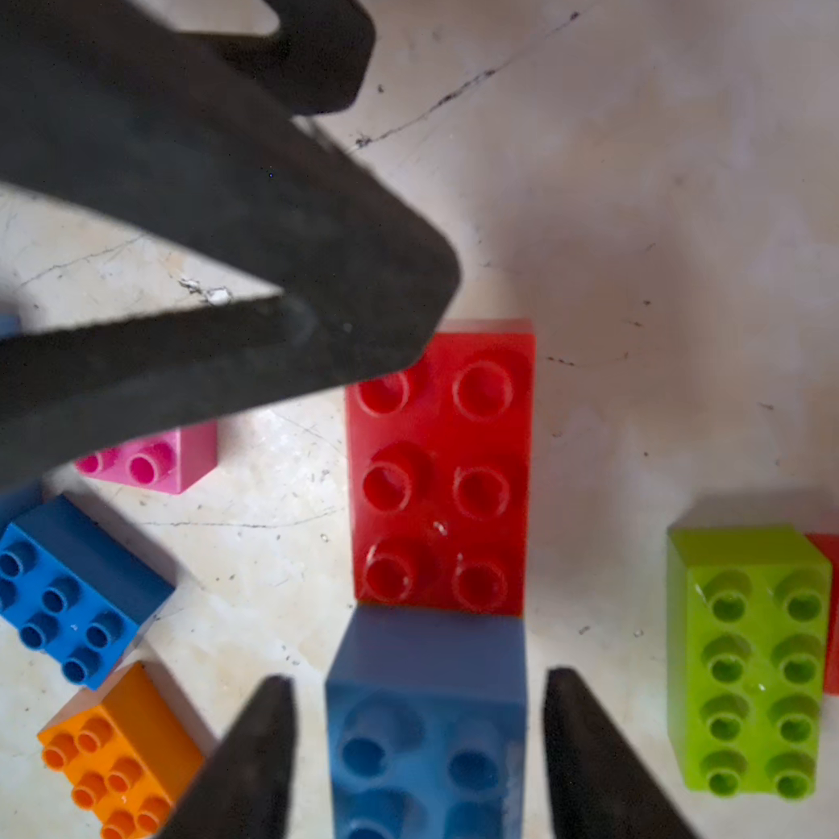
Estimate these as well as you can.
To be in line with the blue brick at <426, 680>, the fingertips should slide 2 mm right.
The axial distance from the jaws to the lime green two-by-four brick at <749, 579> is 38 mm.
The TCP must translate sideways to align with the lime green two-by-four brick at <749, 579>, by 80 mm right.
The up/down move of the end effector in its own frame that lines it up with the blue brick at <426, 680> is 17 mm up.
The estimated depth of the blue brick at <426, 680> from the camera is 83 mm.
